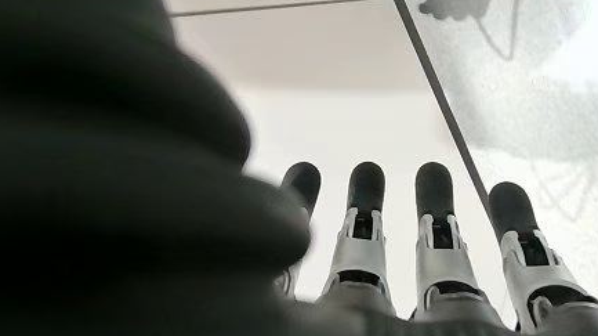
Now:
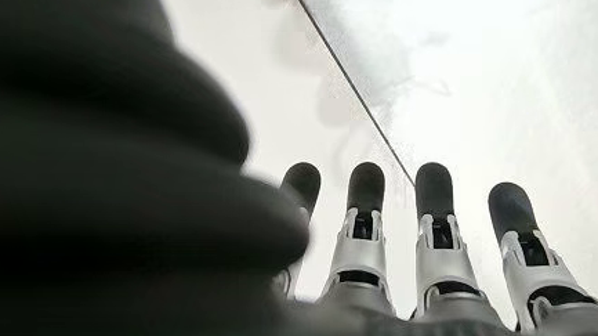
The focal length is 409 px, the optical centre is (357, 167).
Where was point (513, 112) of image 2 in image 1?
out of view
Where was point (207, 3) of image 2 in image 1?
[346, 110]
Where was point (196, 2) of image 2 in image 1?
[337, 110]
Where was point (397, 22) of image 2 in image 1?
[534, 121]
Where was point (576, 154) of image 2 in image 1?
out of view
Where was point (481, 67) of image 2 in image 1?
out of view
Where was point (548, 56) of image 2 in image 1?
out of view
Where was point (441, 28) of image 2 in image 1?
[582, 133]
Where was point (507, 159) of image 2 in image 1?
out of view
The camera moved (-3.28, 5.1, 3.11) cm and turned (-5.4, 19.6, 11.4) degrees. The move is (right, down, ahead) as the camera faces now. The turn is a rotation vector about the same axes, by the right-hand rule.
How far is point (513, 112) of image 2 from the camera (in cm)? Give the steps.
Match in image 1: out of view, so can't triangulate
Depth by eye ≈ 58.2 cm
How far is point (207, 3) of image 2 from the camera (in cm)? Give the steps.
Match in image 1: (346, 110)
Lens distortion: small
Without the rotation = (346, 110) rotated by (5.4, -19.6, -11.4) degrees = (181, 82)
Shift in y = 82 - 3 = 79 px
Pixels from centre = 82 - 167 = -85 px
Depth = (focal length × move down - pixels from centre × move ahead) / shift = (409 × 5.1 - (-85) × 3.11) / 79 = (2085.9 - (-264.35)) / 79 = 2350.25 / 79 = 29.8 cm
